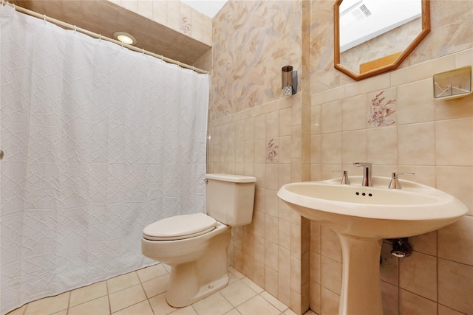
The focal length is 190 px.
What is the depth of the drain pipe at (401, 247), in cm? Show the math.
Opposite edges: (390, 251), (412, 251)
Real size ≈ 8.4 cm
Size in pixels = 412 − 390 = 22 px
Depth = focal length × real size / size in pixels = 190 × 8.4 / 22 = 72.5 cm
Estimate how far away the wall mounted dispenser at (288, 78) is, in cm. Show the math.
Opposite edges: (289, 65), (289, 95)
Real size ≈ 16.5 cm
Size in pixels = 95 − 65 = 30 px
Depth = focal length × real size / size in pixels = 190 × 16.5 / 30 = 104.5 cm
